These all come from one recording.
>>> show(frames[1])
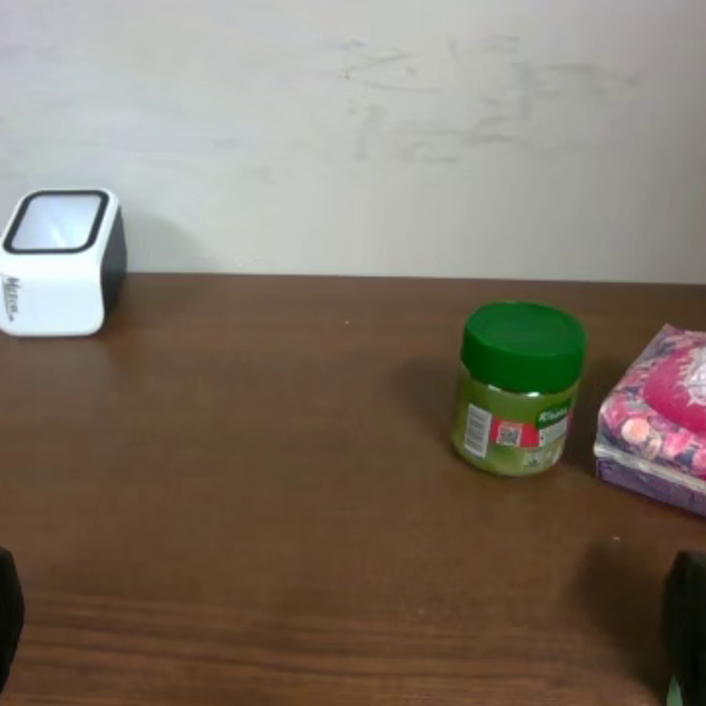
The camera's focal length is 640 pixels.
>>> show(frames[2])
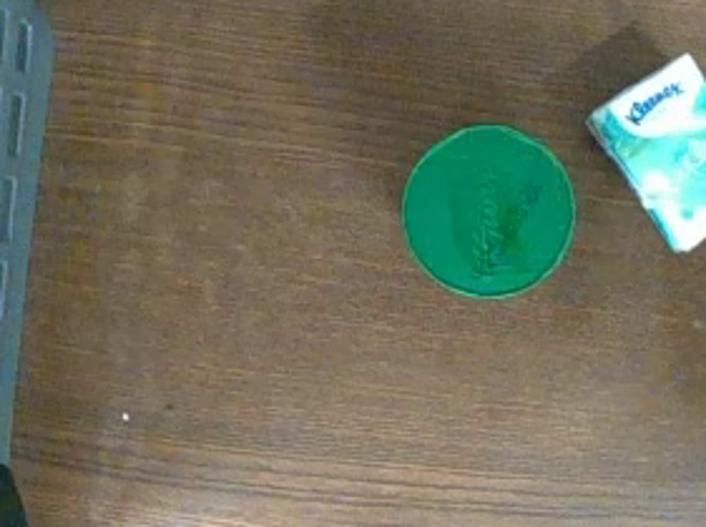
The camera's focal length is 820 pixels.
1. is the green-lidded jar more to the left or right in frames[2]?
right
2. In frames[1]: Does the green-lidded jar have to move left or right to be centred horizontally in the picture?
left
